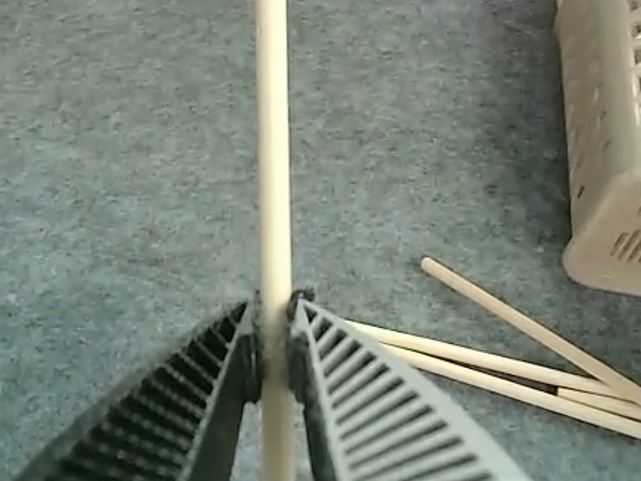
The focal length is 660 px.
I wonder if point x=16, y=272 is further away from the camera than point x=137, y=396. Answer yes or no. Yes.
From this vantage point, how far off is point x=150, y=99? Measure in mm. The camera is 345 mm from point x=150, y=99.
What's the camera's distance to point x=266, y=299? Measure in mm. It's 139 mm away.
